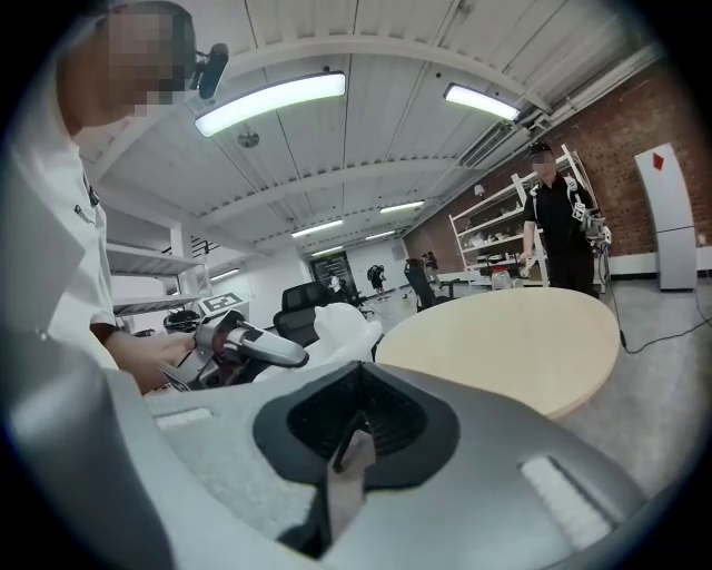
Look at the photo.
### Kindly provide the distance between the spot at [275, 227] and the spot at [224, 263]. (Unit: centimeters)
183 cm.

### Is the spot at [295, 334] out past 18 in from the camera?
Yes.

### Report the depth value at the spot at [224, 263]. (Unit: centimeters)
369 cm.

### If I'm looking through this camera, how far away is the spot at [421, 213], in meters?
4.55 m.

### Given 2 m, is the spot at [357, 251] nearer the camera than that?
No.

